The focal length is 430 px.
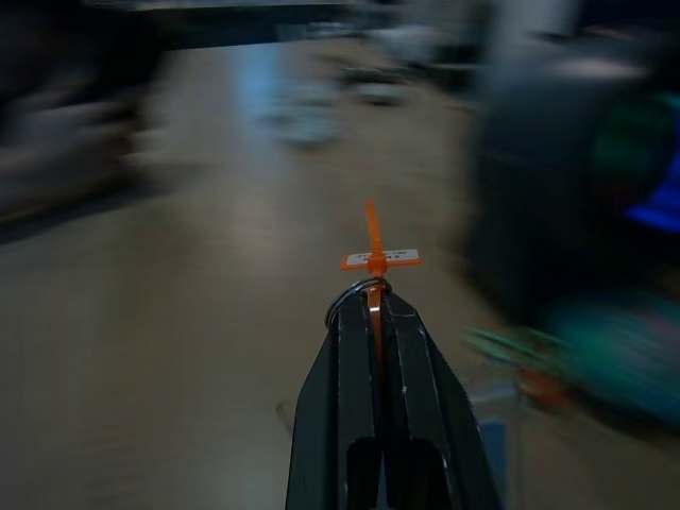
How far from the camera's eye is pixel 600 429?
0.229 m

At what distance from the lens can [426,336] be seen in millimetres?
86

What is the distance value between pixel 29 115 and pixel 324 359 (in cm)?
43.0

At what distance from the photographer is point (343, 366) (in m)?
0.077

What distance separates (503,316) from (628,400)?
9.1 cm

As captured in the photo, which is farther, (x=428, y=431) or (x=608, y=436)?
(x=608, y=436)

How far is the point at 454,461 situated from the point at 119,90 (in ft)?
1.467

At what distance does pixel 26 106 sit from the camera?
38.2 cm

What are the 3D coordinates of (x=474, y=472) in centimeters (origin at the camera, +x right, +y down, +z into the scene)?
(2.0, 3.3, 6.3)

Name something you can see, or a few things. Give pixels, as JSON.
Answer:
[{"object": "metal key ring", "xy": [344, 296]}, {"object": "orange tag", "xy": [374, 252]}]

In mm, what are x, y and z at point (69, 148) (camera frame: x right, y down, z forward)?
(-242, -94, 378)

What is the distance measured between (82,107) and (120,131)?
3.5 cm

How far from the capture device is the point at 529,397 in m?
0.243

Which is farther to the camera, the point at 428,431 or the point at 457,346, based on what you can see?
the point at 457,346

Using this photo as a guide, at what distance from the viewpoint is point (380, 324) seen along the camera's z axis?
0.319 ft

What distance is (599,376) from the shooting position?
0.734 feet

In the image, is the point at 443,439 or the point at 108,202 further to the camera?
the point at 108,202

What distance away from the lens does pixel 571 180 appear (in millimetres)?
212
